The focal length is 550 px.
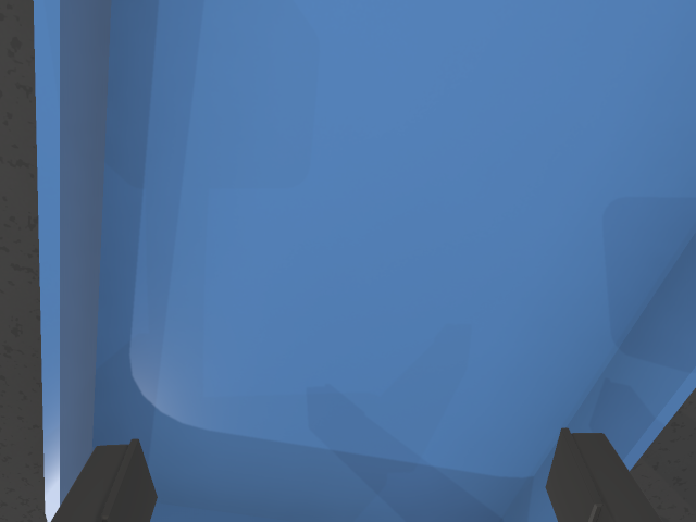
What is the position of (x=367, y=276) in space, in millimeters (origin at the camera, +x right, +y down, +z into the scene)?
(5, 4, 151)

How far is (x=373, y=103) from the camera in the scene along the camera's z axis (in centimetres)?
12.6

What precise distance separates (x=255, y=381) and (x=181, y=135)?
0.08 metres

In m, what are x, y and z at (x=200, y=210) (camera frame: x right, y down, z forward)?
(-0.038, -0.013, 0.139)

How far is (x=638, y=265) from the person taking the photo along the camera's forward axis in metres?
0.15

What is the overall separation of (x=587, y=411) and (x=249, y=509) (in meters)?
0.12

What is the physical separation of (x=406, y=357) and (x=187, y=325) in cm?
6.5

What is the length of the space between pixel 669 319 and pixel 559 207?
0.147 ft

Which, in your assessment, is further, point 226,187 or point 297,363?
point 297,363

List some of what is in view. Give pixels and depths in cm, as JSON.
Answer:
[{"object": "tray", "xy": [362, 247], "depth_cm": 14.6}]

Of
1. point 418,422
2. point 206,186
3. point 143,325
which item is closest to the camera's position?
point 206,186

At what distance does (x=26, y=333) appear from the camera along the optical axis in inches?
6.35

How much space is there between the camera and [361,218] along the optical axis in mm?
141

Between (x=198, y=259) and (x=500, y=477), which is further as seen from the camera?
(x=500, y=477)

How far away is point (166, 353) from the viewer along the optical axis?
16.3cm

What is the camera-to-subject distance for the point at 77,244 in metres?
0.12

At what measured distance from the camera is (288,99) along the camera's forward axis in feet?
0.41

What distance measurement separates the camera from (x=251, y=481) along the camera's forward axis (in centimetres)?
19.3
